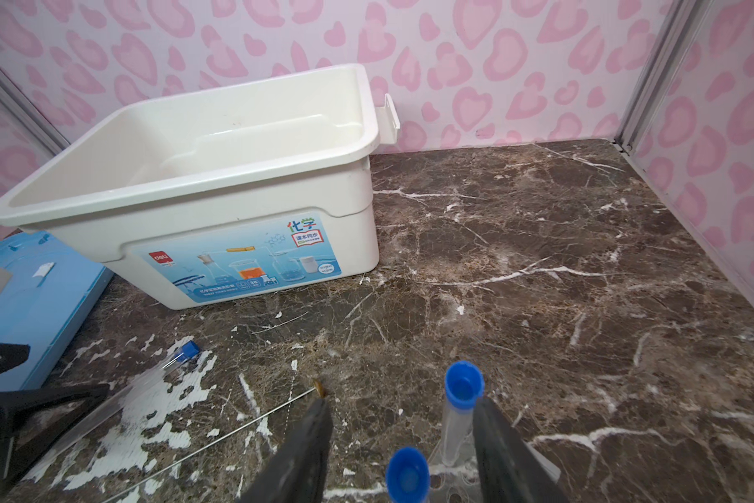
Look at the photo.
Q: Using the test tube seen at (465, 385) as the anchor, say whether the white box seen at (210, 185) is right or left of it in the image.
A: Left.
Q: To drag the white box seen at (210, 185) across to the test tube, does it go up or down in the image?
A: Down.
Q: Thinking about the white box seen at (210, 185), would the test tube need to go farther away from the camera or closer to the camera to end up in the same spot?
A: Farther.
